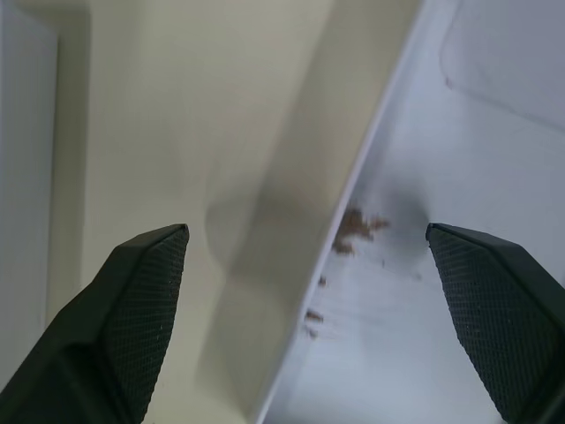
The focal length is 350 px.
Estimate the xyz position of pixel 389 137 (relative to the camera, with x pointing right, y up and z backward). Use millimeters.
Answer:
(35, 23, -107)

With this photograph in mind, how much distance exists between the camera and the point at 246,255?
11.4 centimetres

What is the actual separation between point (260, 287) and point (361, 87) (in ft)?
0.238

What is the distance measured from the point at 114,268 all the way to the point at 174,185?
0.051m

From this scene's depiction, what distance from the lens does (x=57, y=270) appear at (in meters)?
0.118

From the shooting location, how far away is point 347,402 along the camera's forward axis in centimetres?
11.3

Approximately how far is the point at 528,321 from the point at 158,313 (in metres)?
0.073

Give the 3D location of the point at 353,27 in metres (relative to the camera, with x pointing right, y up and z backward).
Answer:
(0.025, 0.060, -0.112)

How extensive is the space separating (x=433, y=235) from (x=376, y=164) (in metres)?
0.028

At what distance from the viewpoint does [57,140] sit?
0.116 metres

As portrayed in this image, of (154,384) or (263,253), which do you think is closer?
(154,384)

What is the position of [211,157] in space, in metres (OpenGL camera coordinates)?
(-0.022, 0.018, -0.114)

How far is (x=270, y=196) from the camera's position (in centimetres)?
11.4

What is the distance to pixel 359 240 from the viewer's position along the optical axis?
11.0 centimetres

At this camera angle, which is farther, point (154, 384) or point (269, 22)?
point (269, 22)

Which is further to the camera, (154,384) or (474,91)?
(474,91)

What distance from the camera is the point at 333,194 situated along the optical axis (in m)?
0.112

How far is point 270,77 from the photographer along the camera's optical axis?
114 millimetres

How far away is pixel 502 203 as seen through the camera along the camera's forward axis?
0.107m

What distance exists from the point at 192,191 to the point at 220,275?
1.14 inches

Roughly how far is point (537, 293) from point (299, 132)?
0.076m
